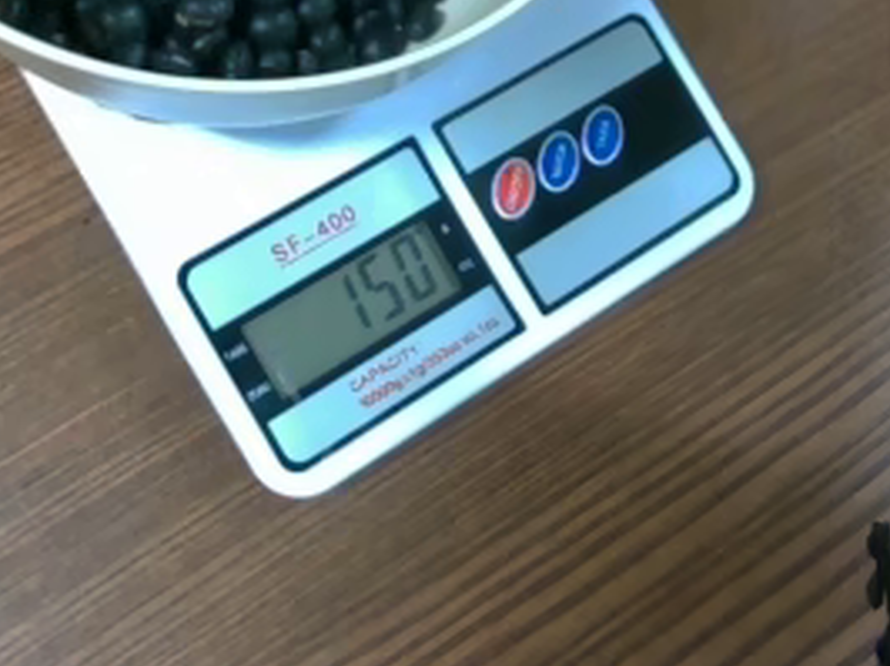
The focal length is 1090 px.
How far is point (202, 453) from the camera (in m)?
0.264
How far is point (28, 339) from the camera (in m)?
0.265
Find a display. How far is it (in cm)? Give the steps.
Location: (389, 286)
Edge pixels: (261, 367), (440, 255)
Apparent size = √((440 − 261)² + (367 − 255)²) = 211 px
Real size ≈ 5.1 cm
Depth = focal length × real size ÷ apparent size = 1090 × 5.1 ÷ 211 = 26.3 cm
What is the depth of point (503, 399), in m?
0.280
